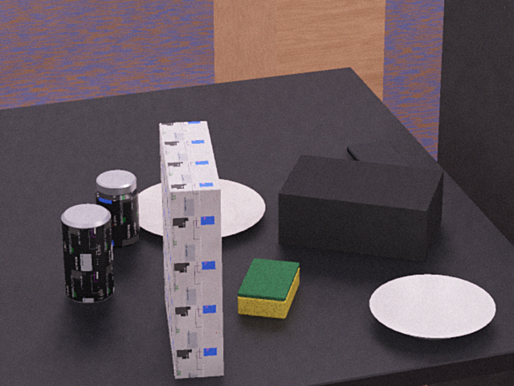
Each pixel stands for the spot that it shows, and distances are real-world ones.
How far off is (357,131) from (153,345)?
0.727 meters

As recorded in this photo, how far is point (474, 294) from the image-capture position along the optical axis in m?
2.372

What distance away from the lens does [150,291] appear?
242.0cm

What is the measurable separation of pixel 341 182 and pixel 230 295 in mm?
252

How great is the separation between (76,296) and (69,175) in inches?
15.76

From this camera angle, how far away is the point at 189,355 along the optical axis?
2208 mm

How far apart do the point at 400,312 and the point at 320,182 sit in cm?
26.8

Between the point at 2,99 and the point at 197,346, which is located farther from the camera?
the point at 2,99

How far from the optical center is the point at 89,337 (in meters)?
2.313

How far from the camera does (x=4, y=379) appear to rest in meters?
2.222

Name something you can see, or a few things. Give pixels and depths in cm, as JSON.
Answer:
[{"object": "plate", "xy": [432, 306], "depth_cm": 237.1}, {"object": "can", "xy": [87, 253], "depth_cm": 235.1}]

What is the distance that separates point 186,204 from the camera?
2.114 m

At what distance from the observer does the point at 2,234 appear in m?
2.572

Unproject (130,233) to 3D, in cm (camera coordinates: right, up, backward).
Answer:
(-18.0, -5.8, -252.3)

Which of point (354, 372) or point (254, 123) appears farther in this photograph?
point (254, 123)

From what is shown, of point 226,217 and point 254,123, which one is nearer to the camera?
point 226,217

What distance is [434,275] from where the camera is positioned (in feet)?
7.902

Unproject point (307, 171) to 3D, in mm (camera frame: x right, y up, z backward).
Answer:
(74, 31, -2565)
